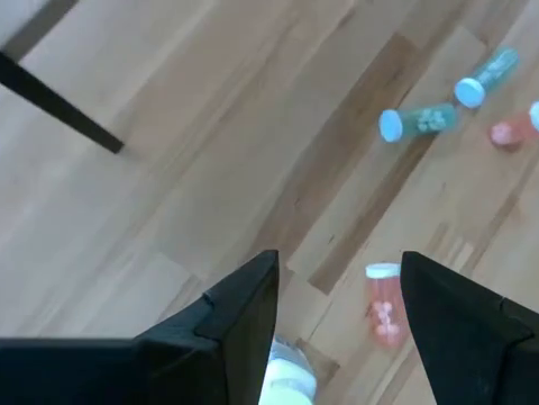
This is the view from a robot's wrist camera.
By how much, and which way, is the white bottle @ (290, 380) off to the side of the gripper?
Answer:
Left 25 millimetres.
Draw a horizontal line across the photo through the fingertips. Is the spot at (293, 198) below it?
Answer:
No.
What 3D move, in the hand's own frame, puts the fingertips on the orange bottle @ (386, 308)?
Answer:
Right 51 millimetres / down 130 millimetres / forward 161 millimetres.
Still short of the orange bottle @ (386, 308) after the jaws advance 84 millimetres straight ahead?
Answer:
Yes.
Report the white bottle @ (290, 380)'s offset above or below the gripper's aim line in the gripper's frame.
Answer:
Down 125 millimetres.
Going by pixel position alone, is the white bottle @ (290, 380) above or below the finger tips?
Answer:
Below.
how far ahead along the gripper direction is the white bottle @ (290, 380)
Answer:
Around 79 millimetres.
